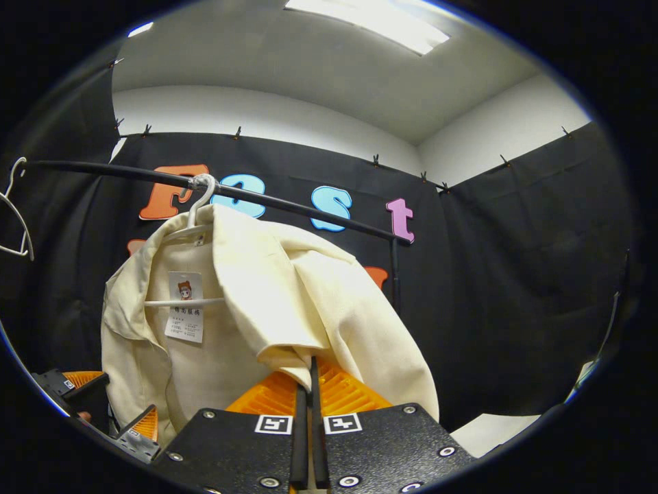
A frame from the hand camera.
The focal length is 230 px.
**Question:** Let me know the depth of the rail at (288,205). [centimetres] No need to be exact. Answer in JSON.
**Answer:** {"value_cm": 35}

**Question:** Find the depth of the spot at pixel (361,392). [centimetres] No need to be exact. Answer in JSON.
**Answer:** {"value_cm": 8}

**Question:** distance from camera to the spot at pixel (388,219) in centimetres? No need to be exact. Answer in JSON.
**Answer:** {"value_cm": 115}

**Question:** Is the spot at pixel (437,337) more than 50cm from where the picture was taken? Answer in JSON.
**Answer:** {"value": true}

